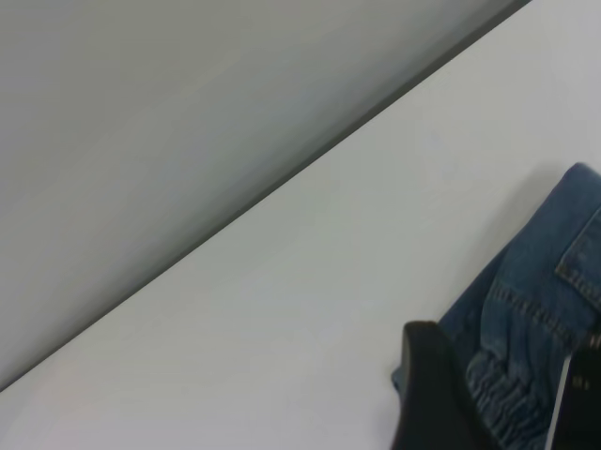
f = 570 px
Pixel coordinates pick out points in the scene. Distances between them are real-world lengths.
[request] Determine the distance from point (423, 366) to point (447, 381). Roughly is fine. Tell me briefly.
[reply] Roughly 6 millimetres in a straight line.
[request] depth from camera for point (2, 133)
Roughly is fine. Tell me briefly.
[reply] 326 millimetres, roughly.
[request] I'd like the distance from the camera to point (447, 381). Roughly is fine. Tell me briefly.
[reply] 100 millimetres, roughly.
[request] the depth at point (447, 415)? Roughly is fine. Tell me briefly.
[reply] Roughly 89 millimetres.
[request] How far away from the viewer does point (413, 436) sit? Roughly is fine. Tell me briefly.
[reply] Around 84 millimetres.
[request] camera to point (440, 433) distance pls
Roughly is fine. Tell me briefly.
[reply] Depth: 84 millimetres.
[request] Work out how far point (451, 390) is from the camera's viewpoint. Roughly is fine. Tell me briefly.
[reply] Maybe 97 millimetres.
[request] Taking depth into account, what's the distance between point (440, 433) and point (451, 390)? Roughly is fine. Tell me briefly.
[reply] ~14 millimetres
